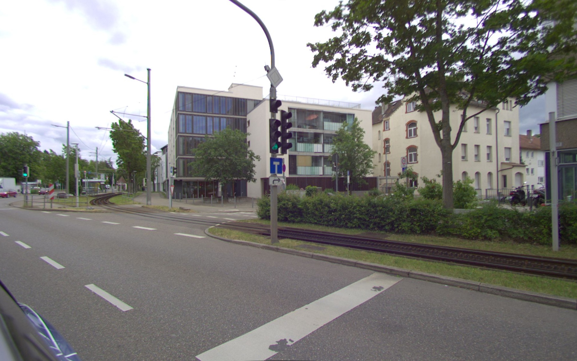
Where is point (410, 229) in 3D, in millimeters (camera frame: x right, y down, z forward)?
(3943, 1536, 9374)

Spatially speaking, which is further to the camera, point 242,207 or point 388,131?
point 388,131

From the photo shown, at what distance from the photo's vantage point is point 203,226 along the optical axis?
11819mm

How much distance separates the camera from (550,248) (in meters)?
6.91

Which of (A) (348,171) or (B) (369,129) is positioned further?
(B) (369,129)

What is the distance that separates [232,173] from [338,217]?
2299 cm

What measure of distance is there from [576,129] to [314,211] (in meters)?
12.7

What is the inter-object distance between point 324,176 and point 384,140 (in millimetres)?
15534

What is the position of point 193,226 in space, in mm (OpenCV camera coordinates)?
(-3432, 1751, 11377)

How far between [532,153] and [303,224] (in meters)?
57.3

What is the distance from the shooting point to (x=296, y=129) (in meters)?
35.1

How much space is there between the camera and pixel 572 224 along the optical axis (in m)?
7.14

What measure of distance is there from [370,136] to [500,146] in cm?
1727

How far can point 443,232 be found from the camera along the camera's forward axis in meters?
8.73

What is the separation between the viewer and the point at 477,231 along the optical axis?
8.15 metres

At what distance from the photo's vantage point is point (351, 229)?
34.1 ft

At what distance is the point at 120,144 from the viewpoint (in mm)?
41452

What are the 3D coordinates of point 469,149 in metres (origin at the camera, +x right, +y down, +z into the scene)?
(22.86, -3.53, 36.91)

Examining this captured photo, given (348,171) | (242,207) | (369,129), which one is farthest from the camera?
(369,129)

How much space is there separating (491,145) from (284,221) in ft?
125

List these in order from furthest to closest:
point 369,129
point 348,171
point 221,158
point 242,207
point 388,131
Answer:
point 388,131
point 369,129
point 221,158
point 348,171
point 242,207

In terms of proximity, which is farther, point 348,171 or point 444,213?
point 348,171

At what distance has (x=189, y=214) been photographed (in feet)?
56.4
